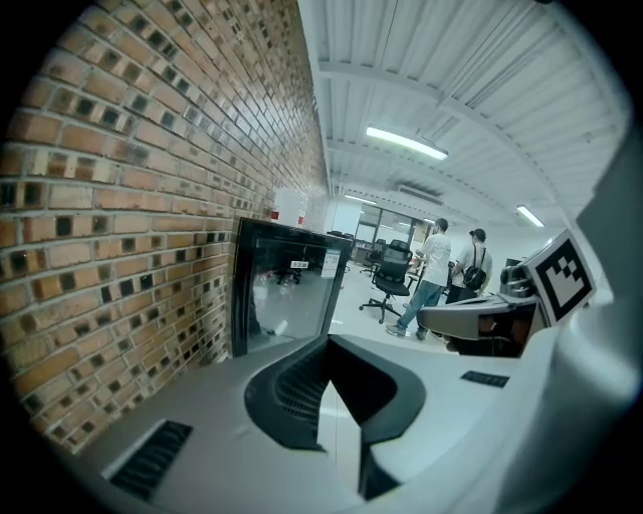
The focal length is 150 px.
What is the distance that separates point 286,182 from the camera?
4.264 feet

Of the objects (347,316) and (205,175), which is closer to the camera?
(205,175)

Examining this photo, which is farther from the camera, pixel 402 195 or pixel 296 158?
pixel 402 195

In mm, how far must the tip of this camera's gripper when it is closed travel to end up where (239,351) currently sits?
532

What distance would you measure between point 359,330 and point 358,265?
3.257 meters

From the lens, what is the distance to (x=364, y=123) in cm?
203.2

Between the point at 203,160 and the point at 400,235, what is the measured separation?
4954 millimetres

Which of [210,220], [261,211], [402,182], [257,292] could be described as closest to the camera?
[257,292]

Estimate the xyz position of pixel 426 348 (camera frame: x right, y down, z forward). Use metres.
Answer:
(1.242, 1.214, 1.473)

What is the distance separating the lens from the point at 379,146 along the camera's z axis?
8.415 ft

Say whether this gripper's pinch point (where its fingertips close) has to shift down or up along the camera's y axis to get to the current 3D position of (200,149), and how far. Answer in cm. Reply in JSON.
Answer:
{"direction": "up", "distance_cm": 41.9}

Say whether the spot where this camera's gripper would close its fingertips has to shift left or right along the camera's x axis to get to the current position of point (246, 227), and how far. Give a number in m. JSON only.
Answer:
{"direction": "left", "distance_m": 0.204}

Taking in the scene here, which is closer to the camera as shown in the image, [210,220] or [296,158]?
[210,220]

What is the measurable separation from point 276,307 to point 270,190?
2.954ft

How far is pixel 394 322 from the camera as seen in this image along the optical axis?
80.85 inches

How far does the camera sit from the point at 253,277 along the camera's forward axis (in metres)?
0.391

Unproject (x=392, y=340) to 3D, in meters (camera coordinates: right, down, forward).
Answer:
(0.811, 1.101, 1.601)

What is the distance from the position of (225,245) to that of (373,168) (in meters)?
3.992

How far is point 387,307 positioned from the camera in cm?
226.9

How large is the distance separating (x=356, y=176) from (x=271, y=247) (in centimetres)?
467.4

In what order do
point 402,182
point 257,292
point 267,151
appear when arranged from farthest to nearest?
point 402,182, point 267,151, point 257,292

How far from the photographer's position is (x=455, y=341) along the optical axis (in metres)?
0.132

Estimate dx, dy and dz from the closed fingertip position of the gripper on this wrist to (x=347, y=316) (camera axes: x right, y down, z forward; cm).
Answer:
(29.4, 87.5, 190.5)

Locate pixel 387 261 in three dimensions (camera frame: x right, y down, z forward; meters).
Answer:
(0.998, 0.176, 2.352)

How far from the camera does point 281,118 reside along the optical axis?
83.1 centimetres

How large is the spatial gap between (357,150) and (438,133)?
5.236 ft

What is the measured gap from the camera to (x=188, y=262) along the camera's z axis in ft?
1.580
